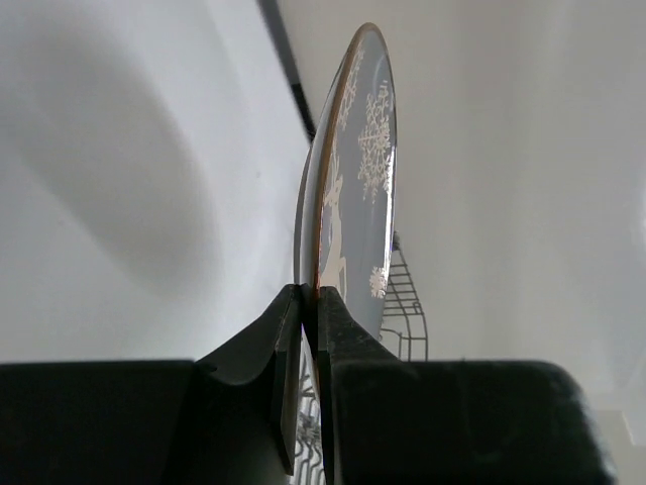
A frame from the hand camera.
Looking at this photo, what's the depth of the grey-brown round deer-patterned plate near <358, 191>?
=> 17.0 centimeters
What's the camera depth reading for the spot at pixel <206, 244>?
=> 31.1 centimeters
Which is closer: the spot at pixel <209, 302>, the spot at pixel <522, 289>?
=> the spot at pixel <209, 302>
How much distance lies between the grey-brown round deer-patterned plate near <358, 191> and the spot at pixel <77, 164>, point to point?
=> 15.4 centimeters
Determine whether the spot at pixel <77, 164> is located at a distance greater than 8.7 centimeters from the camera. Write 1 for yes and 0 for no.
=> 1
distance the spot at pixel <206, 244> and the spot at pixel <209, 302>
=> 4.6 centimeters
Depth to the spot at pixel <24, 89>, please.
=> 18.9 centimeters
